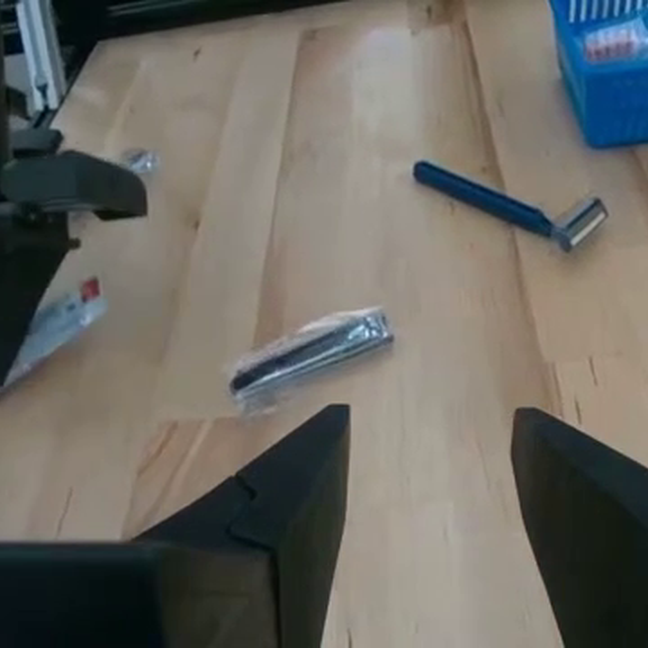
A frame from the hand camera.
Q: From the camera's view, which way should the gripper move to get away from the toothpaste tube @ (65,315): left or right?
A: right
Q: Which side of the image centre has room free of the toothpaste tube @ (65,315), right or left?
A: right
